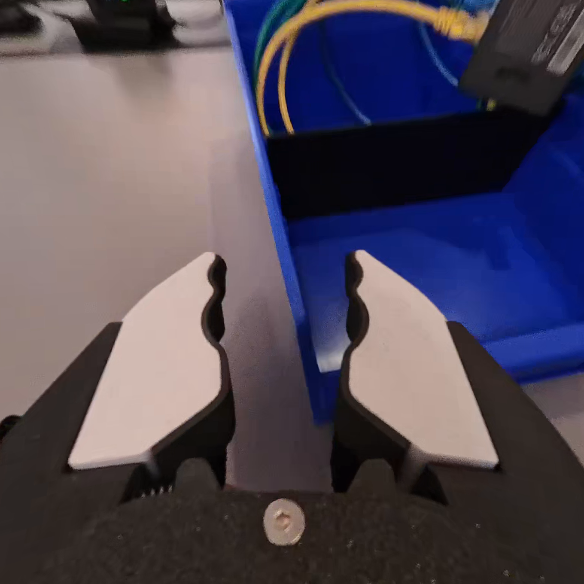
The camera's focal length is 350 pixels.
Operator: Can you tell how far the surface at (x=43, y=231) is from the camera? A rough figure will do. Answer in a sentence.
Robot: The camera depth at the surface at (x=43, y=231) is 10in.
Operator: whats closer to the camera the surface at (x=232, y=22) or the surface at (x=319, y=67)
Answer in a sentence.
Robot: From the camera's viewpoint, the closer of the surface at (x=232, y=22) and the surface at (x=319, y=67) is the surface at (x=232, y=22).
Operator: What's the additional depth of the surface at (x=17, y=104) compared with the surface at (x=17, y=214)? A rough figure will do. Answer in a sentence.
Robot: The front-to-back separation from the surface at (x=17, y=214) back to the surface at (x=17, y=104) is 3in.
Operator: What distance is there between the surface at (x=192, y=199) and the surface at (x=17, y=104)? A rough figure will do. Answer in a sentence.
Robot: The segment joining the surface at (x=192, y=199) and the surface at (x=17, y=104) has a length of 10in.
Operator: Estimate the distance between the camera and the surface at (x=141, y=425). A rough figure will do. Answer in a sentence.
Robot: The distance from the camera to the surface at (x=141, y=425) is 3in.
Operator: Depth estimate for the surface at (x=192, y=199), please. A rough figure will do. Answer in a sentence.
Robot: The camera is separated from the surface at (x=192, y=199) by 11in.
